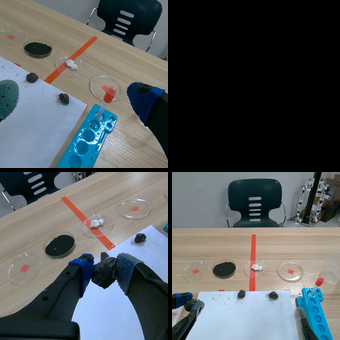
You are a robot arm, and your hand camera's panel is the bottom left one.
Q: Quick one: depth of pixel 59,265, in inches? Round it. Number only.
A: 14
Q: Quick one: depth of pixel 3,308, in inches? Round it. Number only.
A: 12
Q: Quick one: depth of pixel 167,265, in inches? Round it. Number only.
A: 11
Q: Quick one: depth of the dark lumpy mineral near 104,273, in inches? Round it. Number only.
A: 5
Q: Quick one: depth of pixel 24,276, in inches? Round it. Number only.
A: 14
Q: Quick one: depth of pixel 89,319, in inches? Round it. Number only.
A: 10
